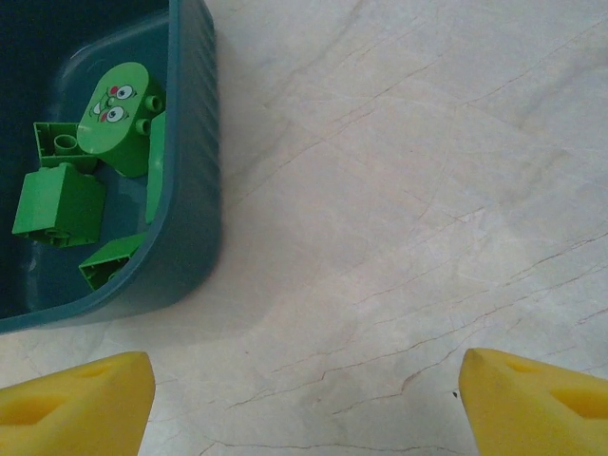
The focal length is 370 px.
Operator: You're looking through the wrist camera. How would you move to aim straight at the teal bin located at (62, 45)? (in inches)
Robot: Left by 7.2 in, up by 2.9 in
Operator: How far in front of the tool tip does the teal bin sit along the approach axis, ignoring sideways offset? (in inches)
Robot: 9.6 in
